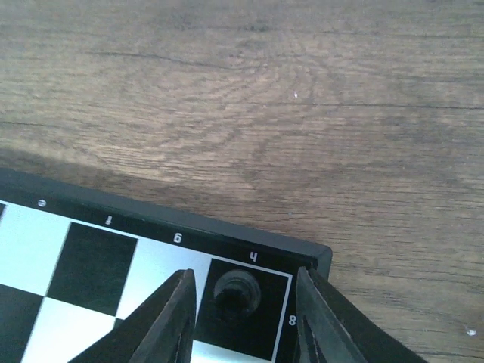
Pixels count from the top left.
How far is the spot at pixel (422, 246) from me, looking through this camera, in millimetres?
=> 130 millimetres.
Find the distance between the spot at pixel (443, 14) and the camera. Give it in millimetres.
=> 153 millimetres.
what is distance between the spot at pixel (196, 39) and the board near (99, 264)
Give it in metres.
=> 0.123 metres.
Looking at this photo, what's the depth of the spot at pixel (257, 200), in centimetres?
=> 13.9 centimetres.
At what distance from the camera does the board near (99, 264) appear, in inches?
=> 4.8 inches.
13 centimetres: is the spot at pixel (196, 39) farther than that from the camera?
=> Yes.
